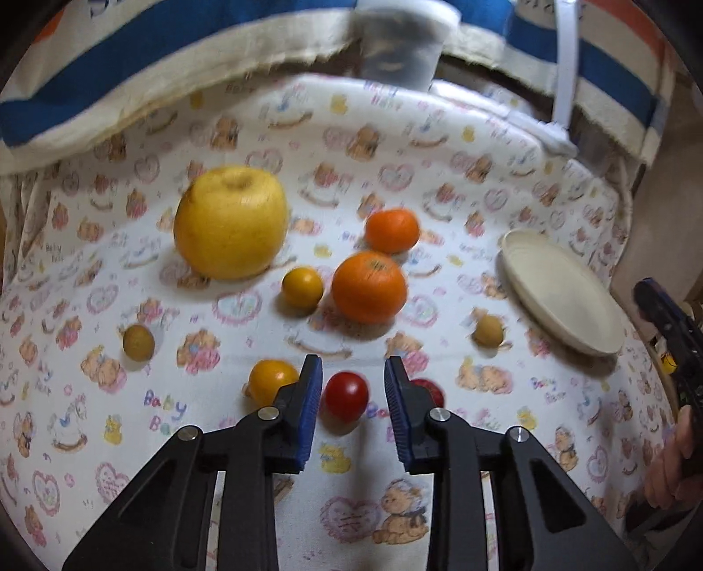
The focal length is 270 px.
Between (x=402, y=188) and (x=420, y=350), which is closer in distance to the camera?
(x=420, y=350)

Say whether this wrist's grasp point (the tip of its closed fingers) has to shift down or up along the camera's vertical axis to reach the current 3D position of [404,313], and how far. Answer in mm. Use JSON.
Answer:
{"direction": "up", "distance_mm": 20}

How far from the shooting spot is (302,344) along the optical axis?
16.6cm

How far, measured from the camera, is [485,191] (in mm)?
273

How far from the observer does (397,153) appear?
0.778ft

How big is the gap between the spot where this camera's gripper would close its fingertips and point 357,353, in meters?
0.04

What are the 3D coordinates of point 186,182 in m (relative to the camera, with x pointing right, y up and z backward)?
(-0.168, 0.113, -0.222)

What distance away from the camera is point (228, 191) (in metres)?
0.15

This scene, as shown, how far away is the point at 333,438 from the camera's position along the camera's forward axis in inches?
5.01

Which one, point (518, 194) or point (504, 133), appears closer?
point (504, 133)

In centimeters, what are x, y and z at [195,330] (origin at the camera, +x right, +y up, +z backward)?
(-10.3, -2.4, -15.8)

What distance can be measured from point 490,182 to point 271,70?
260 mm

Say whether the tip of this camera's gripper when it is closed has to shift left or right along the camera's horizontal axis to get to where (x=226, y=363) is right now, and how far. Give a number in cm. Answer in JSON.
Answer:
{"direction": "left", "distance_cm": 7.4}

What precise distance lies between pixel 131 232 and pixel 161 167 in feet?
0.26

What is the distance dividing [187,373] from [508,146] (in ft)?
1.18

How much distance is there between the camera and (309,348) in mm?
164

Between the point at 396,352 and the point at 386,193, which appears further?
the point at 386,193

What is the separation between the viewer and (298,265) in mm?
219

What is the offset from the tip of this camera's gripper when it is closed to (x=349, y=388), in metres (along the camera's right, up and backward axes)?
(0.000, -0.012, 0.003)

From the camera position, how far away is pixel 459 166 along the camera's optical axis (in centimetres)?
25.0

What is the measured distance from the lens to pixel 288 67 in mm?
172

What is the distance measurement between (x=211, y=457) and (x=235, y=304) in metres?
0.13

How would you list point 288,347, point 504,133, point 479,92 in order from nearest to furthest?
point 288,347 < point 504,133 < point 479,92

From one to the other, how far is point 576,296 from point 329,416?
0.33m

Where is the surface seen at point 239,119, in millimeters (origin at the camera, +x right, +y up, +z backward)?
(-100, 158, -192)

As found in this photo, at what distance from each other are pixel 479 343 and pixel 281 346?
14.2cm

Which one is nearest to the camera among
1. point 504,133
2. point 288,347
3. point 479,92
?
point 288,347
